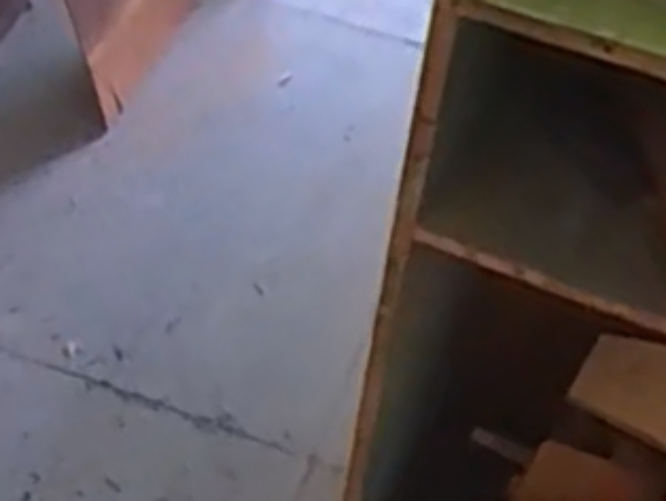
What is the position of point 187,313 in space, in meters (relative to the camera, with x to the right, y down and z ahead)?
(-0.227, 0.098, 2.008)

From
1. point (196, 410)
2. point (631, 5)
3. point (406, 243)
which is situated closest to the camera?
point (631, 5)

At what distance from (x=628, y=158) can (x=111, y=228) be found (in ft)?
4.050

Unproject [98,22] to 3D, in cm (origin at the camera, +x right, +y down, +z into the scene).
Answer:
(-38.9, -37.8, 214.5)

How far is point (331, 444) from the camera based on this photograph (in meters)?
1.858

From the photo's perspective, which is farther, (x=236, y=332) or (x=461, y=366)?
(x=236, y=332)

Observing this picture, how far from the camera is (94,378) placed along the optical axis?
1.901 meters

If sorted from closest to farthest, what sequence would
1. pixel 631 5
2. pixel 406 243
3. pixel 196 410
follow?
pixel 631 5
pixel 406 243
pixel 196 410

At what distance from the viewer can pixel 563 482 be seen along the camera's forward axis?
1.593 m

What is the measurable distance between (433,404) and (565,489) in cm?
19.0

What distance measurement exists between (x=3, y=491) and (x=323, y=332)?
1.780 ft

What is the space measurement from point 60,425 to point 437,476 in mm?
572

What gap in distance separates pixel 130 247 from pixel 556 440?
82.1 centimetres

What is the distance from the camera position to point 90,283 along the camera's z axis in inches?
80.02

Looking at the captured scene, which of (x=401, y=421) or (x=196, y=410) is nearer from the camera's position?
(x=401, y=421)

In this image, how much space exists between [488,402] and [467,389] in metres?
0.032

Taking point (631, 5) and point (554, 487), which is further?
point (554, 487)

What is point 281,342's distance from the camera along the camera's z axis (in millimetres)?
1971

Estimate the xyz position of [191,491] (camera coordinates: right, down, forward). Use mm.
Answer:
(-198, 338, 1790)

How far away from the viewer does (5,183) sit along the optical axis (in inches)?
87.06

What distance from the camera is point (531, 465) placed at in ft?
5.256

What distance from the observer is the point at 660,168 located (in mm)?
1030

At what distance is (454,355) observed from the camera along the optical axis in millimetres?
1583
